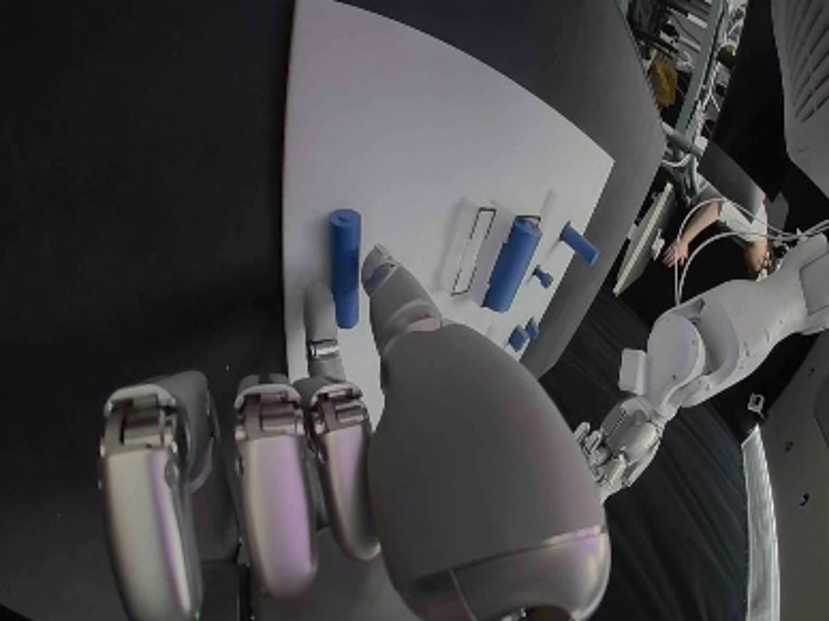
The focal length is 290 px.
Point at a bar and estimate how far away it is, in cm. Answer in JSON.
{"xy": [342, 269], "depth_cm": 12.8}
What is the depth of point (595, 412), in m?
1.274
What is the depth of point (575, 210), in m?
0.278
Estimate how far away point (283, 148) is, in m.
0.096
